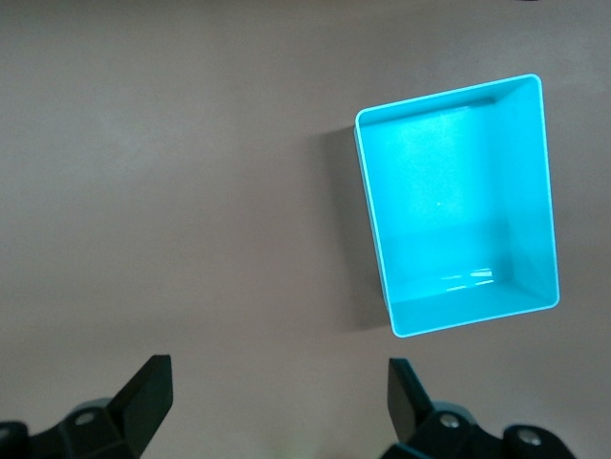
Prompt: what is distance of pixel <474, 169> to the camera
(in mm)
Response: Pixel <474, 169> lies at roughly 585 mm from the camera.

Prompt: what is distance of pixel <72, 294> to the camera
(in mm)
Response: Pixel <72, 294> lies at roughly 623 mm from the camera.

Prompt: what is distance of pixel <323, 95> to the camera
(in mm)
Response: Pixel <323, 95> lies at roughly 567 mm from the camera.

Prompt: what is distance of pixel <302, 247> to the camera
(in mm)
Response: Pixel <302, 247> lies at roughly 609 mm from the camera.

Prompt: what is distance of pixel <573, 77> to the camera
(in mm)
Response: Pixel <573, 77> lies at roughly 563 mm from the camera.

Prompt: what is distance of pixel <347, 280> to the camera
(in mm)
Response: Pixel <347, 280> lies at roughly 619 mm from the camera.

